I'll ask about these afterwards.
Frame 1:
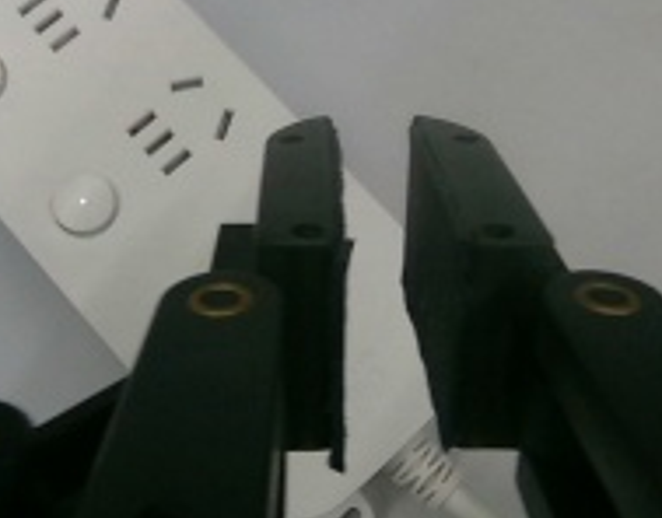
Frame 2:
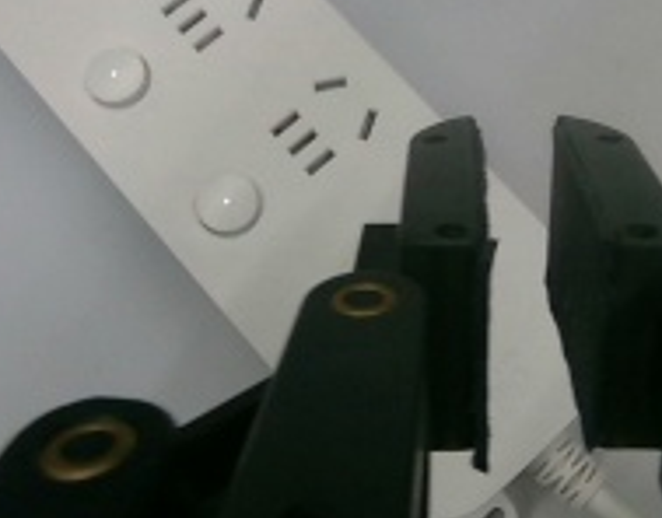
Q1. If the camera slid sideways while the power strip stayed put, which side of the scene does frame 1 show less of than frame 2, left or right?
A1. left

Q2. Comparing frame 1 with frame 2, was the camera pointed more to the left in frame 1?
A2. no

